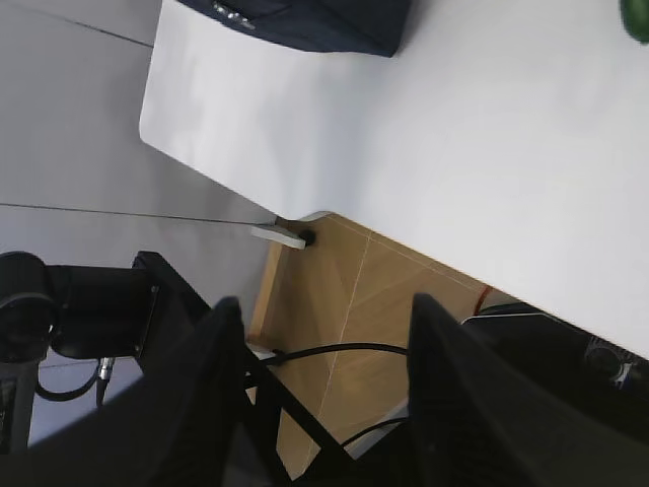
Looking down the gripper's axis, how far ahead of the tips is the bag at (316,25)? Reply in plain English. 0.270 metres in the pointing direction.
Tell me if the tool tip is pointed at the bag with no more than 0.04 metres of miss. no
